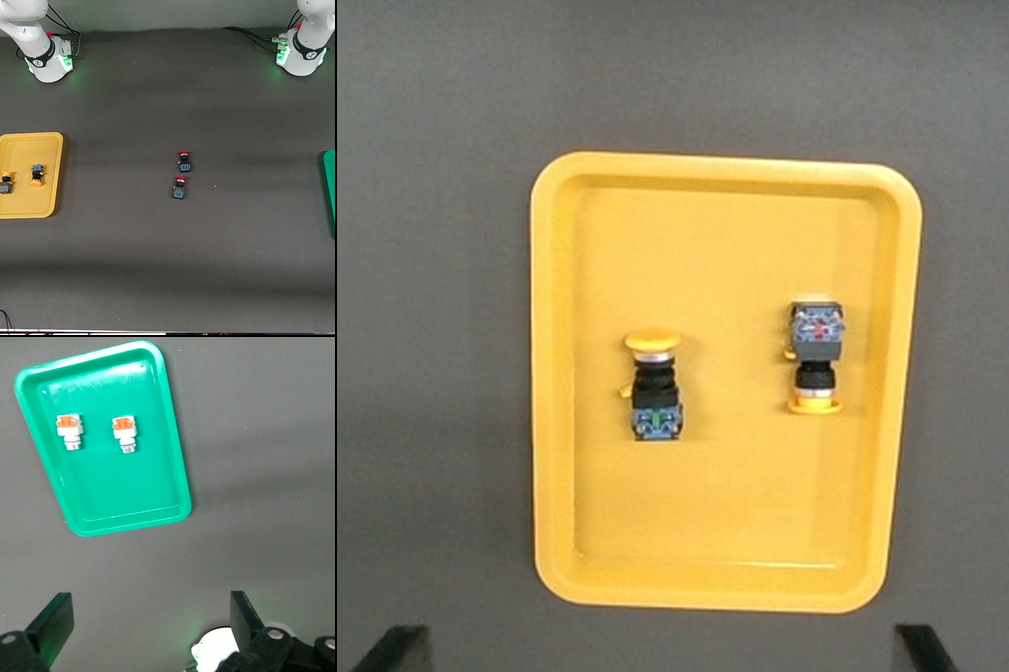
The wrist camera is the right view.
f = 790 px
The tray near column 724, row 499 has a width of 0.267 m.
Along the camera's viewing axis, the tray near column 724, row 499 is 0.609 m out.
